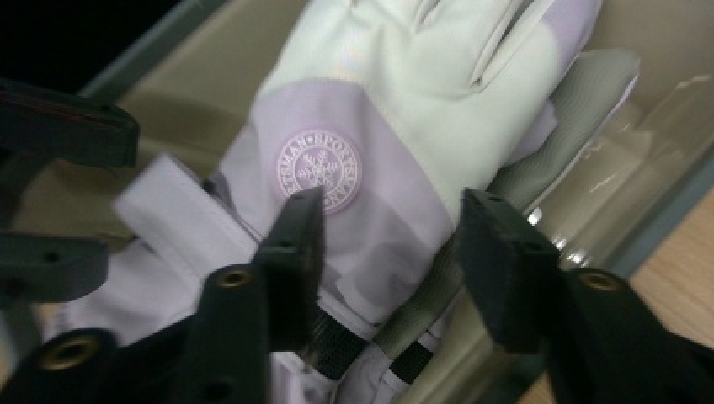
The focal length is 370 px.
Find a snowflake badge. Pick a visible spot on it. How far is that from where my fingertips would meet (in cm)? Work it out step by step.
Where the fingertips would meet: at (385, 223), depth ≈ 11.2 cm
Snowflake badge: at (319, 159), depth ≈ 12.7 cm
Ahead = object depth - fingertip depth = 12.7 - 11.2 = 1.5 cm
Right of the fingertips ≈ -2.2 cm
Down from the fingertips ≈ -2.1 cm
Distance = √(ahead² + right² + down²) = √(1.5² + (-2.2)² + (-2.1)²) = 3.4 cm
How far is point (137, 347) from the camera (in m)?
0.061
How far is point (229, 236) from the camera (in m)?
0.124
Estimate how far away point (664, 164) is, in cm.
17.3
